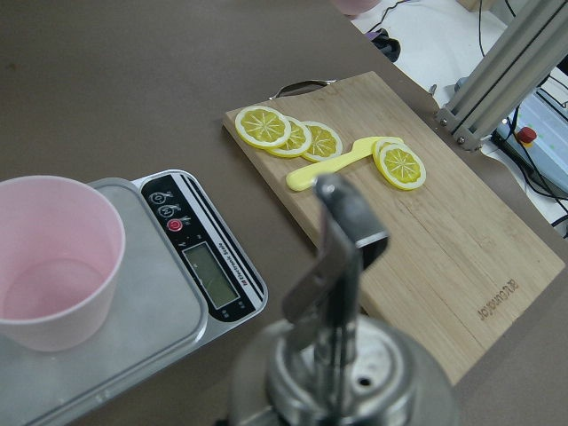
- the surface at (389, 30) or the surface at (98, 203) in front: The surface at (98, 203)
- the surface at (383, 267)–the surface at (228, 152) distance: 19 centimeters
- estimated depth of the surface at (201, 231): 33 centimeters
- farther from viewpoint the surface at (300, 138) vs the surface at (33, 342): The surface at (300, 138)
